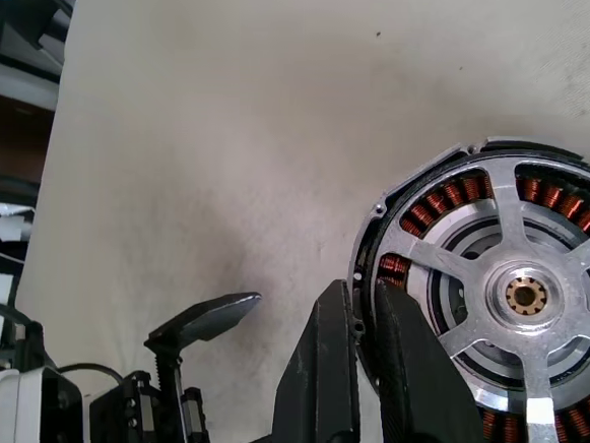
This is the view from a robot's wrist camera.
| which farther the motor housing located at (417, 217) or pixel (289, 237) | Pixel (289, 237) |
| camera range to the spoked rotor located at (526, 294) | 3.5 inches |
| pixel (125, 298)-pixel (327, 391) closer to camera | Pixel (327, 391) |
